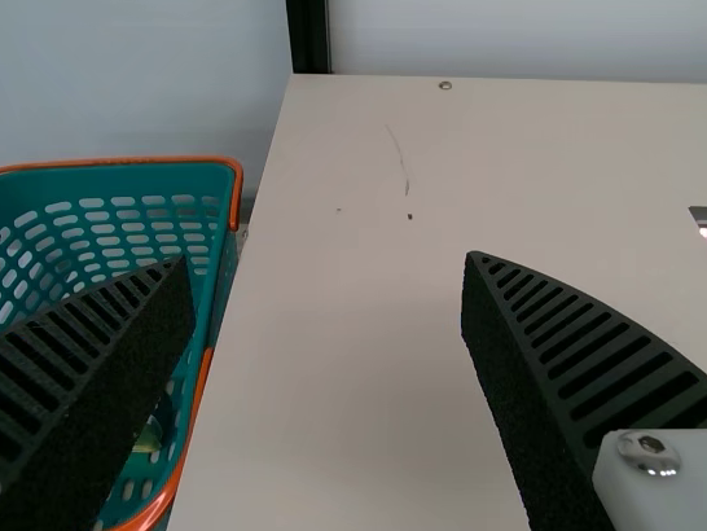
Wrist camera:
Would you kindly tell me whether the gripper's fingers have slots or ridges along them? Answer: Yes, both fingers have a row of dark slots.
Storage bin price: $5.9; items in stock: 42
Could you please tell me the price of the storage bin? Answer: The price is $5.9.
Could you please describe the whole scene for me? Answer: The photo looks down on a pale, mostly bare surface with a few small marks on it, with a light-coloured wall behind. A teal basket with orange trim stands on the left, and the two dark, ribbed fingers of a gripper reach in from the sides.
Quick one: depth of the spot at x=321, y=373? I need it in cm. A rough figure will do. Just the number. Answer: 32
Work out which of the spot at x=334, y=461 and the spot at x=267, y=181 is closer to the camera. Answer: spot at x=334, y=461
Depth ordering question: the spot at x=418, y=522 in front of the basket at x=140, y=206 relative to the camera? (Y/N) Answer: Y
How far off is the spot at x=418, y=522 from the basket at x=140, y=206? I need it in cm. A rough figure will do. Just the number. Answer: 46
